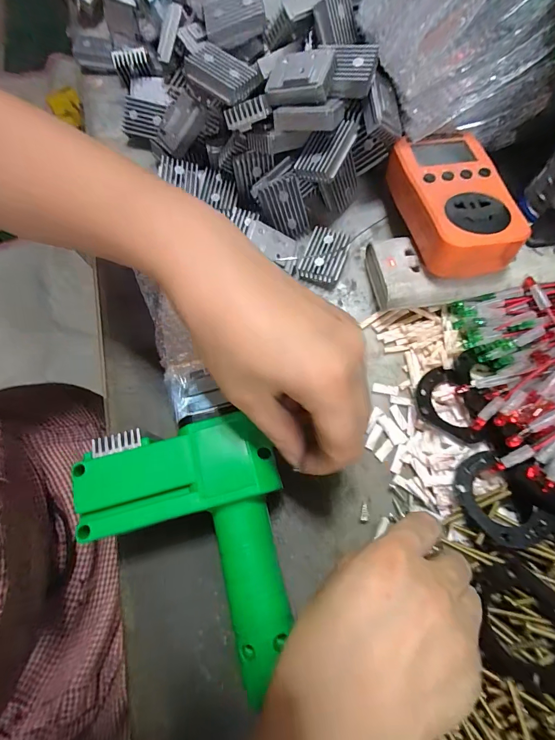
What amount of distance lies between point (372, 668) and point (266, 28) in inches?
15.58

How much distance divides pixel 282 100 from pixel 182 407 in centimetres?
22.8

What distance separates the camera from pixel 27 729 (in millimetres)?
275

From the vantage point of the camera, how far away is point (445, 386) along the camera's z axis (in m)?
0.255

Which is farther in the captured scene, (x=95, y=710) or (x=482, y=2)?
(x=95, y=710)

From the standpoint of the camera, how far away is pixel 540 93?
0.891 ft

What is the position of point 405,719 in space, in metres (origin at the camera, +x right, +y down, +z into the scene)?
(0.051, 0.138, 0.136)

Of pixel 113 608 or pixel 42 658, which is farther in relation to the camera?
pixel 113 608

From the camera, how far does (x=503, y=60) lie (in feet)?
0.792

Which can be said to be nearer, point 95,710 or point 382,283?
point 382,283

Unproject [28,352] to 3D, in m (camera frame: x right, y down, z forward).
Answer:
(-0.803, -0.056, 1.107)

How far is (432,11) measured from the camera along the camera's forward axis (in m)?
0.215

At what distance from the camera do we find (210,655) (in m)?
0.219

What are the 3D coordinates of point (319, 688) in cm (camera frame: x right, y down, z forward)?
(1.7, 12.9, 13.9)

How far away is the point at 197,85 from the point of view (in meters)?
0.256

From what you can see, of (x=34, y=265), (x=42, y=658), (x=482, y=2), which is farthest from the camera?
(x=34, y=265)

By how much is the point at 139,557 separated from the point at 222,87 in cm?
33.6

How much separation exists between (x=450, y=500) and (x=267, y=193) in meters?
0.265

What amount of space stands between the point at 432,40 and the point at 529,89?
3.84 inches

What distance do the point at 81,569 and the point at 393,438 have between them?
29.2cm

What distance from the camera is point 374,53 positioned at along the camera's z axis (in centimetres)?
23.9

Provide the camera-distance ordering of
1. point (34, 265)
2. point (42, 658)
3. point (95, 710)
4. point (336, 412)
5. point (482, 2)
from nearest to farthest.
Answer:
point (336, 412) < point (482, 2) < point (42, 658) < point (95, 710) < point (34, 265)

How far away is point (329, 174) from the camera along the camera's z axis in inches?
10.09
